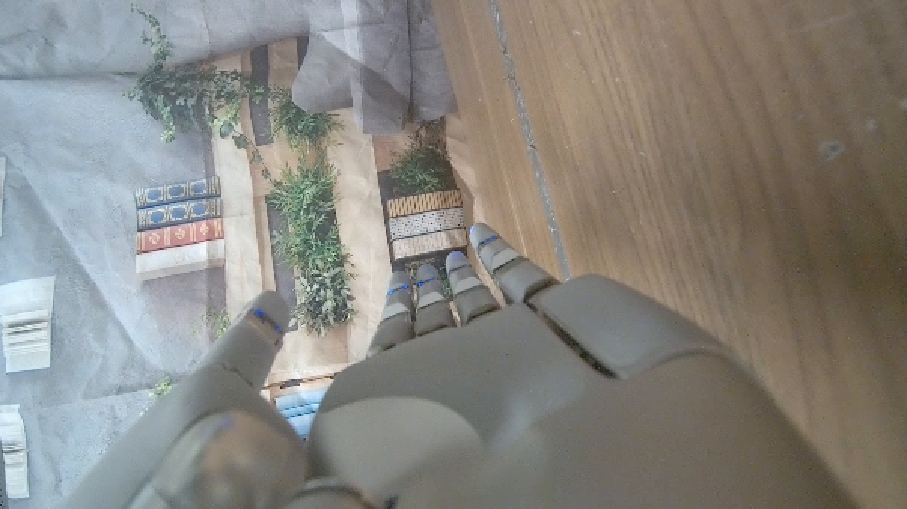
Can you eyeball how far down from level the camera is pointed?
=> ~4 degrees
